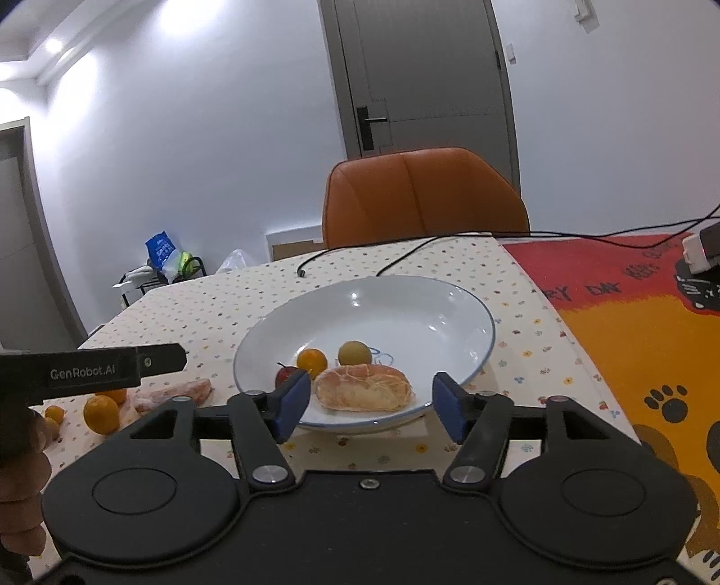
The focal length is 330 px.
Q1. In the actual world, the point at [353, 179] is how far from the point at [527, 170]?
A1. 46.8 inches

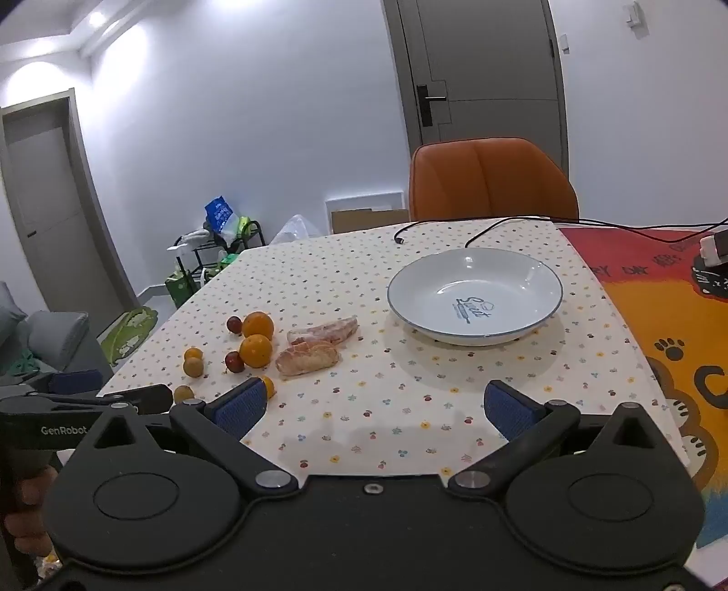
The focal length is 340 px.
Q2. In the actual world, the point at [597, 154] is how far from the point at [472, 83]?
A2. 28.4 inches

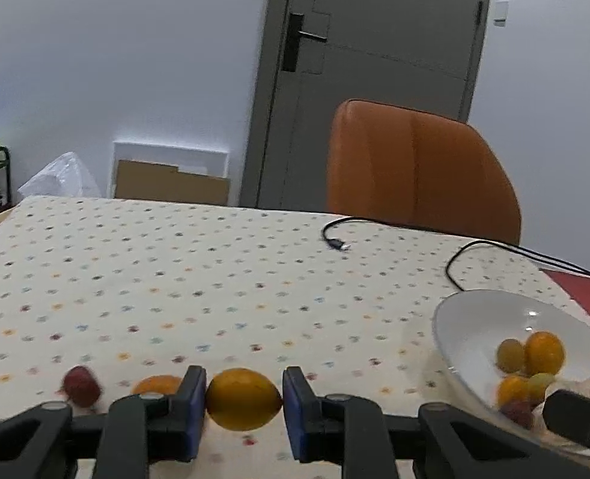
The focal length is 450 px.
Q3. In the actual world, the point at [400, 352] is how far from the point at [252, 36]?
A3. 59.0 inches

